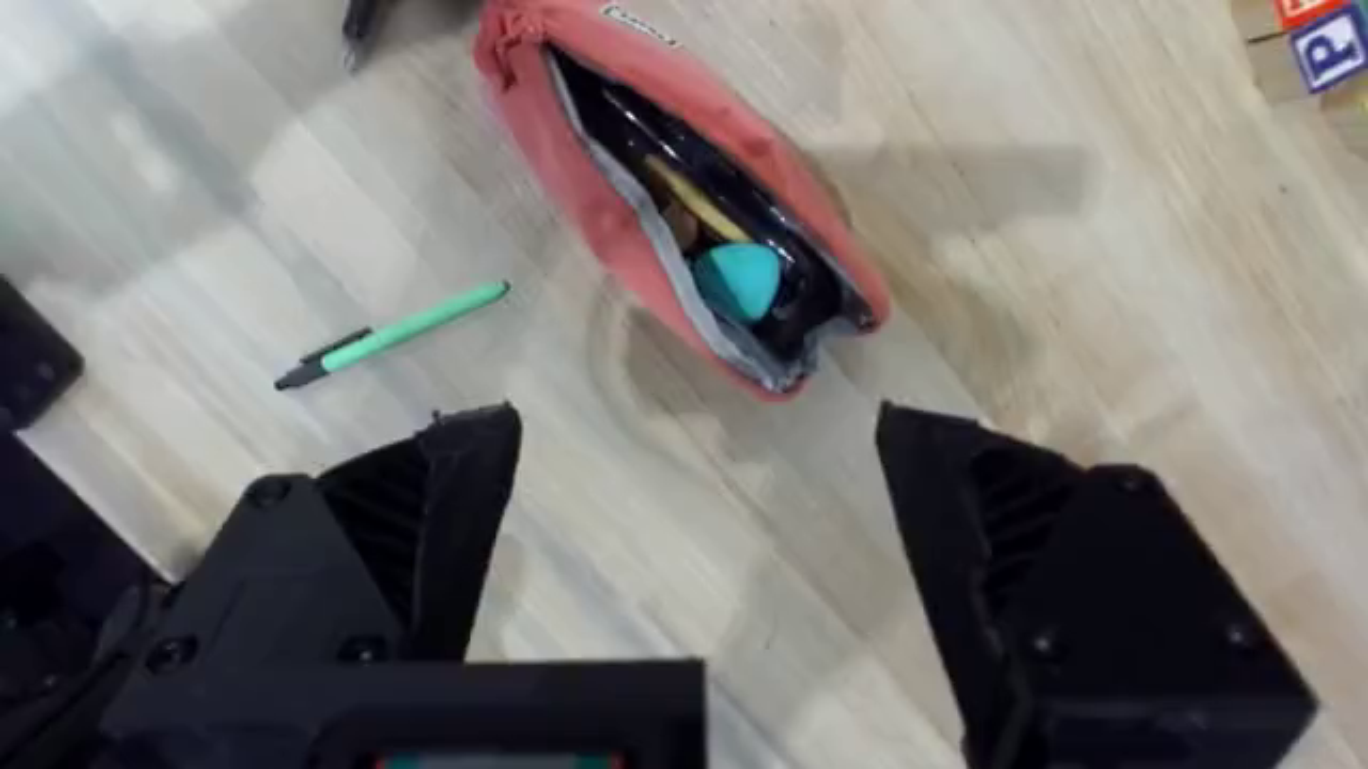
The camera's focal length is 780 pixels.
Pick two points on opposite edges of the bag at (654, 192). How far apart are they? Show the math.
Actual span: about 8.9 cm
Edges: (595, 252), (744, 102)
Span in the image = sqrt((744 - 595)^2 + (252 - 102)^2) = 211 px
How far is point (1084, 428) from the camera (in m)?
0.419
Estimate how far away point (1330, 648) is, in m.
0.441
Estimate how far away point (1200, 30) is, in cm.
36.7
